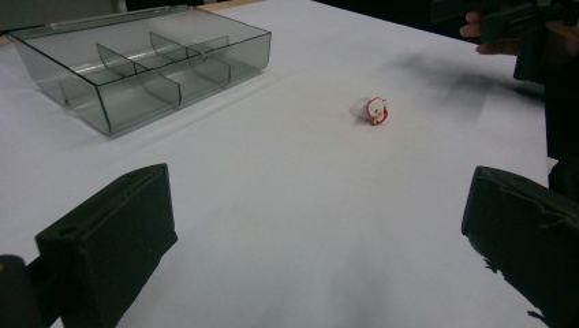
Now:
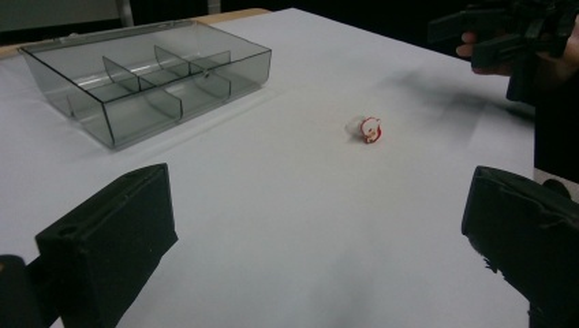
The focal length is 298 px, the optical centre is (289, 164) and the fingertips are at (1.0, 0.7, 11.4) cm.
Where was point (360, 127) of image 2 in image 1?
[366, 108]
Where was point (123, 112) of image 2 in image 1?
[119, 99]
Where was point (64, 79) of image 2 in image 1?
[56, 64]
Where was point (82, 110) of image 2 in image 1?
[76, 97]
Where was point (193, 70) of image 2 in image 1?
[190, 54]
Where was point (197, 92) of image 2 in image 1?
[195, 78]
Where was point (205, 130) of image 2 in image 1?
[205, 116]
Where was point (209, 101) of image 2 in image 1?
[208, 87]
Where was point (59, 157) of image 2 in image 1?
[54, 146]
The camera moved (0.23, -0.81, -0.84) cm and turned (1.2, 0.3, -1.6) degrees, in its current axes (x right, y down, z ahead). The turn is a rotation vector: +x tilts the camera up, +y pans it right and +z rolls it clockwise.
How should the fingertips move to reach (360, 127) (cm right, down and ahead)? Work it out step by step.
Match in image 1: (366, 108)
Lens distortion: small
Without the rotation = (366, 108) rotated by (-1.2, -0.3, 1.6) degrees = (366, 117)
Parallax in y = 117 - 127 = -10 px
Pixels from centre = 117 - 164 = -47 px
Depth = (focal length * move down - pixels from centre * move ahead) / parallax = (298 * (-0.81) - (-47) * (-0.84)) / (-10) = (-241.38 - 39.48) / (-10) = -280.86 / (-10) = 28.1 cm
Right of the camera = (x - centre x) * depth / focal length = (360 - 289) * 28.1 / 298 = 6.7 cm
Down from the camera = (y - centre y) * depth / focal length = (127 - 164) * 28.1 / 298 = -3.5 cm
Offset = (right, down, depth) - fingertips = (6.7, -3.5, 28.1) - (1.0, 0.7, 11.4) = (5.7, -4.2, 16.7) cm
Between the fingers? no
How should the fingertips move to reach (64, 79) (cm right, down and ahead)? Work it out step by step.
Match in image 1: (56, 64)
Lens distortion: small
Without the rotation = (56, 64) rotated by (-1.2, -0.3, 1.6) degrees = (58, 64)
Parallax in y = 64 - 79 = -15 px
Pixels from centre = 64 - 164 = -100 px
Depth = (focal length * move down - pixels from centre * move ahead) / parallax = (298 * (-0.81) - (-100) * (-0.84)) / (-15) = (-241.38 - 84) / (-15) = -325.38 / (-15) = 21.7 cm
Right of the camera ≈ -16.6 cm
Down from the camera ≈ -6.2 cm
Offset = (right, down, depth) - fingertips = (-16.6, -6.2, 21.7) - (1.0, 0.7, 11.4) = (-17.6, -6.9, 10.3) cm
Between the fingers? no
